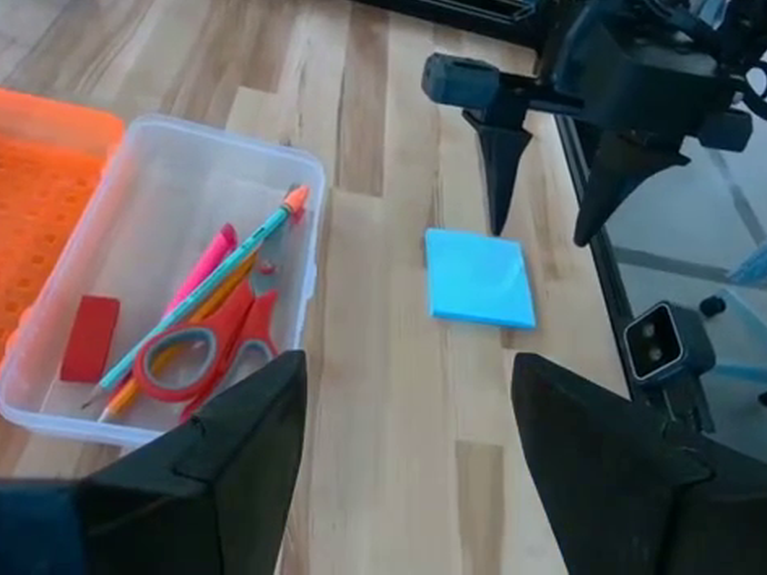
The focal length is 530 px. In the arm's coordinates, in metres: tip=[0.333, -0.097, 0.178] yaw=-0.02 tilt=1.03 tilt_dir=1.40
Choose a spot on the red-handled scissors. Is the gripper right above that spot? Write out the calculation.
Red-handled scissors: pixel (210, 351)
Going straight down, the gripper lands at: (301, 560)
Error right in the image ≈ -0.061 m
Error up in the image ≈ 0.095 m
Image right, in the arm's axes = (cos(yaw), sin(yaw)) = (cos(-0.02), sin(-0.02)) = (1.000, -0.020)
Image up, in the arm's axes = (-sin(yaw), cos(yaw)) = (0.020, 1.000)
Move = error right × image right + error up × image up = -0.061 × (1.000, -0.020) + 0.095 × (0.020, 1.000) = (-0.059, 0.096) m
Target = tip + move = (0.333, -0.097) + (-0.059, 0.096) = (0.274, -0.001) m
Distance to move = √((-0.059)² + 0.096²) = 0.113 m
Lined up (within 0.02 m)? 0.113 ≥ 0.02, so no
